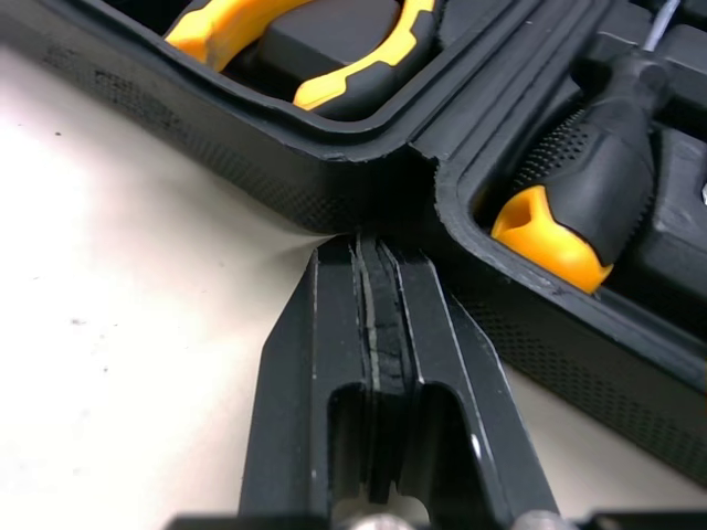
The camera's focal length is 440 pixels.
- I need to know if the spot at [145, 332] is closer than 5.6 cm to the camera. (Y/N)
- N
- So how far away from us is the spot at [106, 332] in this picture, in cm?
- 8.4 cm.
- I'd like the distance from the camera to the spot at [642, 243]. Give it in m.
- I'd estimate 0.082 m.
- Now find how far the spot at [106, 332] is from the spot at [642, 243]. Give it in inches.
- My estimate is 4.1 in.
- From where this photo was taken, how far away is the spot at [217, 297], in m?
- 0.091 m, roughly.
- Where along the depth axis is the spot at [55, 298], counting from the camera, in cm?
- It's about 8.6 cm away.
